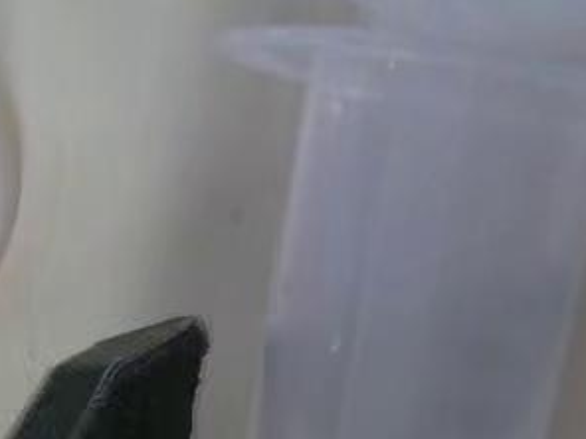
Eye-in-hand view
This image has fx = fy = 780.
| nearest to cam (point <539, 402>|point <177, 26>) | point <539, 402> |
| true distance point <288, 388> to point <157, 163> | 5.5 centimeters |
| lens-to-point <157, 163> distance | 13.7 centimeters |
| range to point <379, 129> | 8.6 centimeters |
| point <539, 402> to point <177, 26> straight line | 8.5 centimeters |
| closer one (point <50, 275>, point <410, 28>) | point <410, 28> |
| range to point <288, 388> | 9.7 centimeters |
